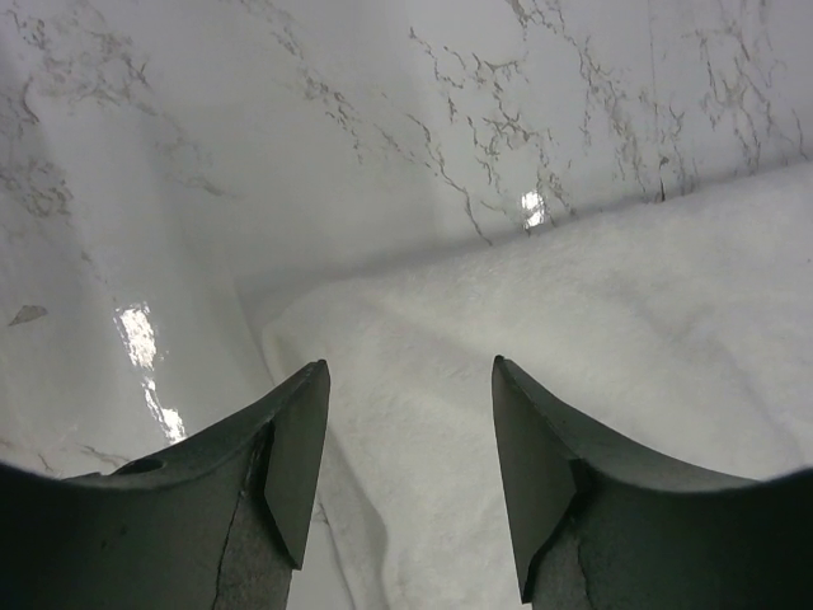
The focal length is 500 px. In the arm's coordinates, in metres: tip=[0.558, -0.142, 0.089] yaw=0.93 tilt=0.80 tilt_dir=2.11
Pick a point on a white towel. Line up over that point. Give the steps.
White towel: at (662, 317)
Where the gripper would land: (348, 325)
Gap right in the picture ≈ 0.187 m
Gap up in the picture ≈ -0.009 m
Picture right, in the arm's axes = (cos(yaw), sin(yaw)) = (cos(0.93), sin(0.93)) = (0.598, 0.802)
Picture up, in the arm's axes = (-sin(yaw), cos(yaw)) = (-0.802, 0.598)
Move = gap right × picture right + gap up × picture up = 0.187 × (0.598, 0.802) + (-0.009) × (-0.802, 0.598) = (0.119, 0.145) m
Goal = tip + move = (0.558, -0.142) + (0.119, 0.145) = (0.677, 0.003) m
Distance to move = √(0.119² + 0.145²) = 0.188 m
Lined up to begin with (within 0.02 m)? 0.188 ≥ 0.02, so no
